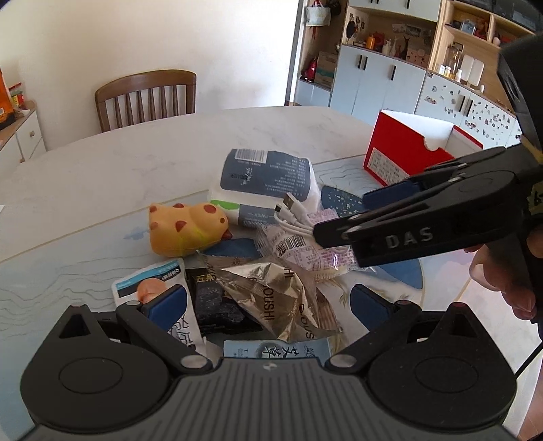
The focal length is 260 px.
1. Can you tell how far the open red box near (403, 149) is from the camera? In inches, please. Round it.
The open red box near (403, 149) sits about 13 in away.
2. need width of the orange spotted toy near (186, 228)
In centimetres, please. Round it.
roughly 4 cm
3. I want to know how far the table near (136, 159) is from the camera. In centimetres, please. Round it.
36 cm, roughly.
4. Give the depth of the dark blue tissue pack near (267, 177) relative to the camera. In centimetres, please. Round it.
Maybe 26 cm.
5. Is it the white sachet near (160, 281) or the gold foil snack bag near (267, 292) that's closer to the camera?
The closer one is the gold foil snack bag.
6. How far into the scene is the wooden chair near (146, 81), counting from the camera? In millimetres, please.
It's about 841 mm away.
